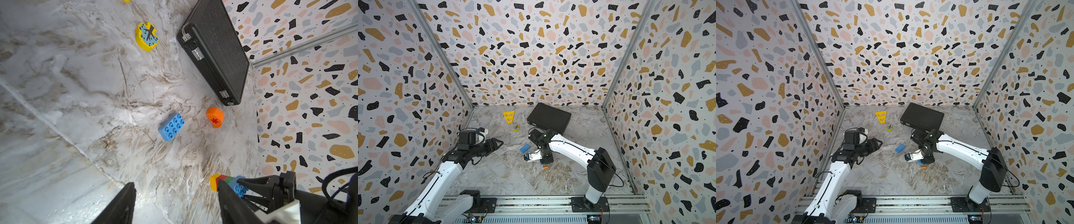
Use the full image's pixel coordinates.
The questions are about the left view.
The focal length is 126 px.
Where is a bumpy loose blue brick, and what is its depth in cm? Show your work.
Pixel: (172, 127)
Edges: (162, 137), (181, 116)
Apparent span = √((181 − 162)² + (137 − 116)²) = 28 px
True span ≈ 6.5 cm
Distance = focal length × true span ÷ apparent span = 126 × 6.5 ÷ 28 = 29.2 cm
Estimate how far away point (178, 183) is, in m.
0.31
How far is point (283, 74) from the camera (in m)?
0.73
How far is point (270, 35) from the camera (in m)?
0.62
